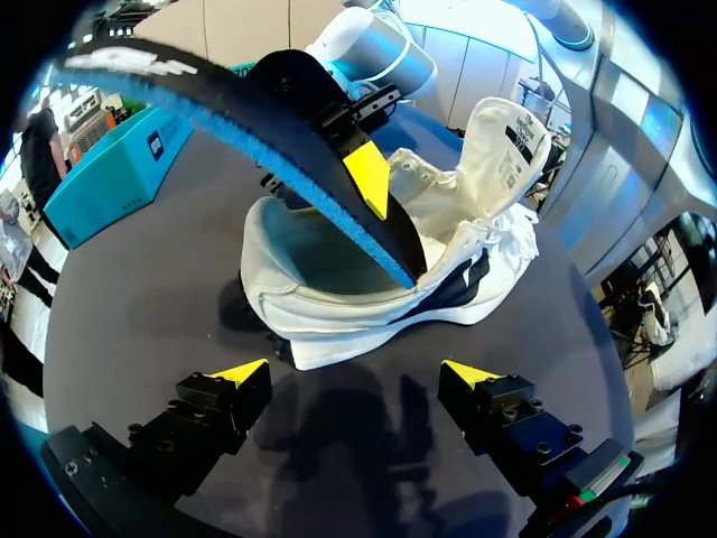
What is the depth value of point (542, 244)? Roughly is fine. 272 mm
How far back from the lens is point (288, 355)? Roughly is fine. 180 mm
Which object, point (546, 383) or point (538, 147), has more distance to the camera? point (546, 383)
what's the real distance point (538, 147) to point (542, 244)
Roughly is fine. 252 mm
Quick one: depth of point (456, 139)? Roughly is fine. 436 mm
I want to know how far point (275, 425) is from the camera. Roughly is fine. 147 mm
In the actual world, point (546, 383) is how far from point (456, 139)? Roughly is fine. 497 mm
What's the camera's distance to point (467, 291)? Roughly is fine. 165 mm
